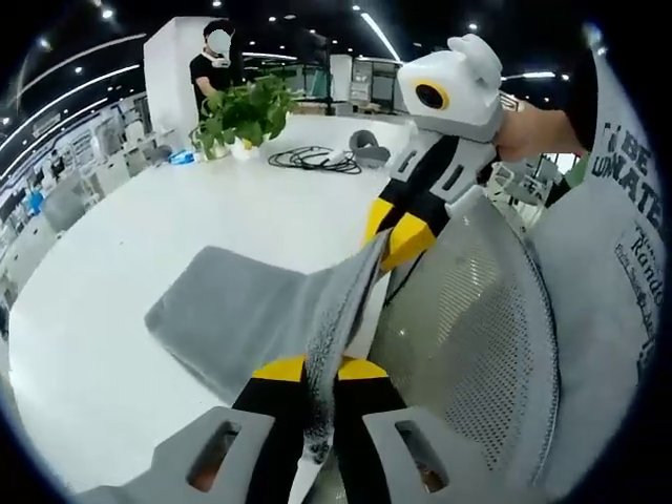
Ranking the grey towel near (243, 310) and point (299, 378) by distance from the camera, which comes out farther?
The grey towel near (243, 310)
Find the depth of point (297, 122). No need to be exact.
129 centimeters
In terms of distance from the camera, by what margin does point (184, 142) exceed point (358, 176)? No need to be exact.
164 centimeters
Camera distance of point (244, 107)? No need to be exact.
55 centimeters
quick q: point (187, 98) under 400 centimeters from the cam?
Yes
